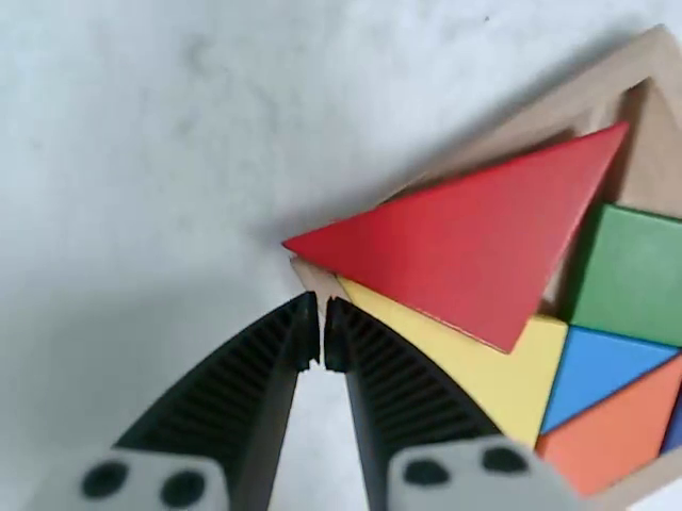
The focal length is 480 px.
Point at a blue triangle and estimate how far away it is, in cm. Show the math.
Location: (607, 367)
Edge pixels: (571, 327), (612, 394)
Apparent size = √((612 − 571)² + (394 − 327)²) = 79 px
Physical size ≈ 2.6 cm
Depth = focal length × physical size ÷ apparent size = 480 × 2.6 ÷ 79 = 15.8 cm
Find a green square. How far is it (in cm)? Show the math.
Location: (629, 277)
Edge pixels: (620, 334), (645, 213)
Apparent size = √((645 − 620)² + (334 − 213)²) = 124 px
Physical size ≈ 3.8 cm
Depth = focal length × physical size ÷ apparent size = 480 × 3.8 ÷ 124 = 14.7 cm
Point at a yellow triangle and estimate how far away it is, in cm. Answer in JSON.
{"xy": [480, 367], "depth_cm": 15.4}
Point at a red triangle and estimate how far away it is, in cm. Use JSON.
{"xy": [469, 250], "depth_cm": 14.5}
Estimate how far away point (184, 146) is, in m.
0.139
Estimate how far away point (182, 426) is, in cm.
8.7
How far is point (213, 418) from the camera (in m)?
0.089
